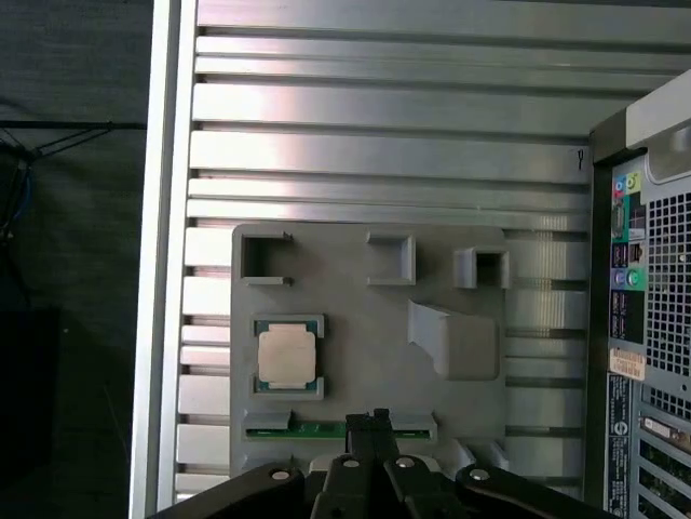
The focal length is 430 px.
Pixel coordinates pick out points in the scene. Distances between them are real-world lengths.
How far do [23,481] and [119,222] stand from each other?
76.8cm

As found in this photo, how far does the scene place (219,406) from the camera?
0.345m

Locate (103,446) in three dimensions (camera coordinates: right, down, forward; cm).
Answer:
(-67.1, 50.8, 118.4)

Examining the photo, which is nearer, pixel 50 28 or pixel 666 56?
pixel 666 56

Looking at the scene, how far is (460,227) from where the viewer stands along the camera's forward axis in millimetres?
342

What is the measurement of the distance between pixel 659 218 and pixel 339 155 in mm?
231

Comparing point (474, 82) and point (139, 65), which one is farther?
point (139, 65)

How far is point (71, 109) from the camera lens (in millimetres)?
1243

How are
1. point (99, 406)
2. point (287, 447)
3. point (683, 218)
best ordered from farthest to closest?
point (99, 406) > point (287, 447) > point (683, 218)

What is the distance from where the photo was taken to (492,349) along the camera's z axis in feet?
0.653

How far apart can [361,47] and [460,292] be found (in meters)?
0.217

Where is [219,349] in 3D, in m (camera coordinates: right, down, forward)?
(-0.100, 0.069, 0.346)

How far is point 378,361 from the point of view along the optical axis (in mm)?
338

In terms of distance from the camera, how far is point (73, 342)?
3.924 ft

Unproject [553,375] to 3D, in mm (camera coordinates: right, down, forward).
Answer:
(170, 91, 345)

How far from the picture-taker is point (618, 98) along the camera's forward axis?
1.152ft

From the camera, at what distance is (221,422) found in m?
0.345

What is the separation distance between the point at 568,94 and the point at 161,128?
0.337 m

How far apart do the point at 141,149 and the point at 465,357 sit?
126.5 centimetres

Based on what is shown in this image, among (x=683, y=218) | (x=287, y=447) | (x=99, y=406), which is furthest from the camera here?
(x=99, y=406)

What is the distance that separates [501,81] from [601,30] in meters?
0.095

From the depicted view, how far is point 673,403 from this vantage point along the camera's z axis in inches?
10.95

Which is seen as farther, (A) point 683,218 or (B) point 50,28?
(B) point 50,28
